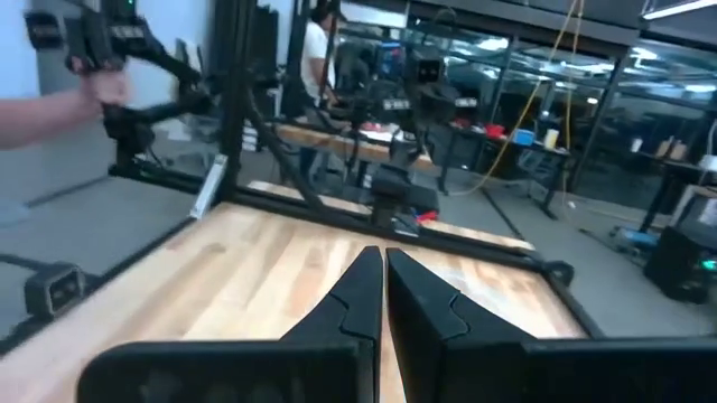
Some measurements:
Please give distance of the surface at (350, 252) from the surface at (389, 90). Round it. 0.3 m
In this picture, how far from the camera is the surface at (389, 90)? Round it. 0.6 m
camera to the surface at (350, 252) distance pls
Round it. 0.7 m
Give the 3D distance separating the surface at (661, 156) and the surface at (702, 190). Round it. 0.6 m
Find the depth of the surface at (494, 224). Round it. 3.7 m
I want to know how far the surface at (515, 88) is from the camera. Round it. 4.4 m
